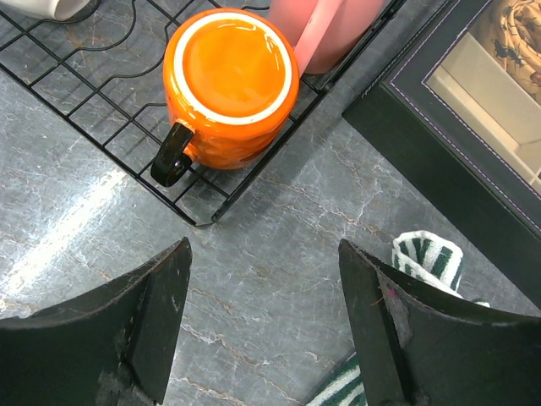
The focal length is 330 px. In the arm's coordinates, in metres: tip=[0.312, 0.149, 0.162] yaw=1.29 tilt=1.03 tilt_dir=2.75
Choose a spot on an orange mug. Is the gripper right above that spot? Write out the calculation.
Orange mug: pixel (232, 71)
Going straight down, the gripper lands at: (235, 252)
Offset right in the image ≈ -0.013 m
Offset up in the image ≈ 0.107 m
Image right, in the arm's axes = (cos(yaw), sin(yaw)) = (cos(1.29), sin(1.29)) = (0.277, 0.961)
Image up, in the arm's axes = (-sin(yaw), cos(yaw)) = (-0.961, 0.277)
Move = offset right × image right + offset up × image up = -0.013 × (0.277, 0.961) + 0.107 × (-0.961, 0.277) = (-0.106, 0.017) m
Goal = tip + move = (0.312, 0.149) + (-0.106, 0.017) = (0.206, 0.166) m
Length of the move = √((-0.106)² + 0.017²) = 0.107 m
Lined up (within 0.02 m)? 0.107 ≥ 0.02, so no
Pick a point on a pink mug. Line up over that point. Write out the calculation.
Pink mug: pixel (322, 29)
Going straight down, the gripper lands at: (235, 252)
Offset right in the image ≈ 0.046 m
Offset up in the image ≈ 0.144 m
Image right, in the arm's axes = (cos(yaw), sin(yaw)) = (cos(1.29), sin(1.29)) = (0.277, 0.961)
Image up, in the arm's axes = (-sin(yaw), cos(yaw)) = (-0.961, 0.277)
Move = offset right × image right + offset up × image up = 0.046 × (0.277, 0.961) + 0.144 × (-0.961, 0.277) = (-0.126, 0.084) m
Goal = tip + move = (0.312, 0.149) + (-0.126, 0.084) = (0.186, 0.233) m
Length of the move = √((-0.126)² + 0.084²) = 0.151 m
Already lined up (within 0.02 m)? 0.151 ≥ 0.02, so no
